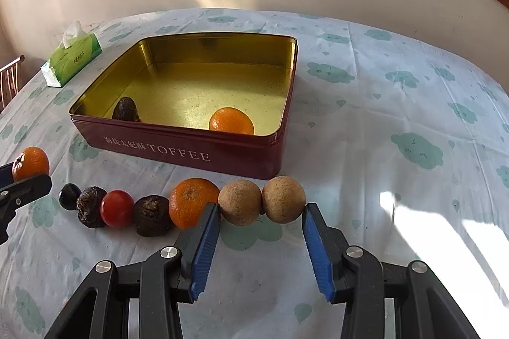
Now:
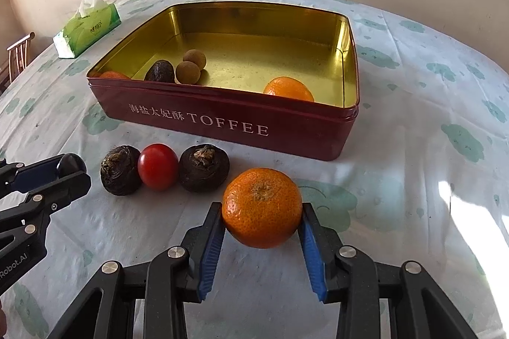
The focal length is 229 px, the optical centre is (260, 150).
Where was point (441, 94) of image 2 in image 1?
[397, 104]
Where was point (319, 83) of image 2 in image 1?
[265, 106]
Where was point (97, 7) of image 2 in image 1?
[79, 37]
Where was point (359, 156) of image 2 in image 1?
[297, 173]
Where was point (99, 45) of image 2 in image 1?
[82, 74]
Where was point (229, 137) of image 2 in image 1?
[182, 162]
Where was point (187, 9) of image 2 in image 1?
[155, 41]
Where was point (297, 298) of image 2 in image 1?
[233, 295]
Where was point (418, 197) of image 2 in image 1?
[355, 208]
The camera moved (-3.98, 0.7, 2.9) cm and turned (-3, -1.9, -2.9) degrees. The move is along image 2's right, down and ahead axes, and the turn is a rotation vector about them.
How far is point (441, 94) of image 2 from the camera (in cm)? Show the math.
Same point in image 1: (397, 104)
Lens distortion: too large to triangulate
Depth ≈ 21.1 cm
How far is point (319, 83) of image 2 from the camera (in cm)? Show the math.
Same point in image 1: (265, 106)
Lens distortion: small
Corrected for the turn = (265, 106) rotated by (3, 1.9, 2.9) degrees = (275, 94)
Shift in x = 275 - 319 = -44 px
Pixels from centre = 275 - 260 = 15 px
Depth = (focal length * move right - pixels from centre * move ahead) / shift = (229 * (-3.98) - 15 * 2.9) / (-44) = (-911.42 - 43.5) / (-44) = -954.92 / (-44) = 21.7 cm
